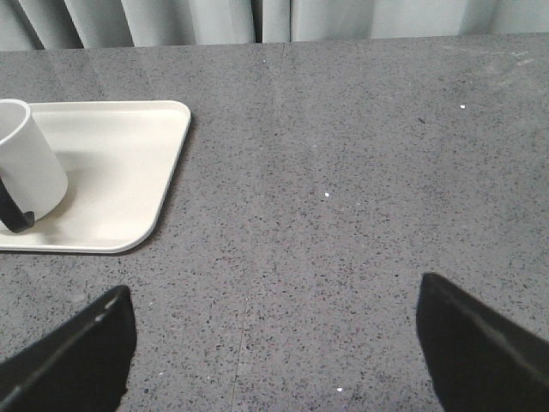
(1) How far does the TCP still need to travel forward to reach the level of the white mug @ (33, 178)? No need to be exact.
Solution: About 27 cm.
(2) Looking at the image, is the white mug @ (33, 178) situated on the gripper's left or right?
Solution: Left.
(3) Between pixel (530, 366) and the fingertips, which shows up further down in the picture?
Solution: Pixel (530, 366).
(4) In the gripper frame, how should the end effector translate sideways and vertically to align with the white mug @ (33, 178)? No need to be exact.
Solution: 22 cm left, then 5 cm down.
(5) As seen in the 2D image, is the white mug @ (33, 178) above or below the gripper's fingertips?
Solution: Above.
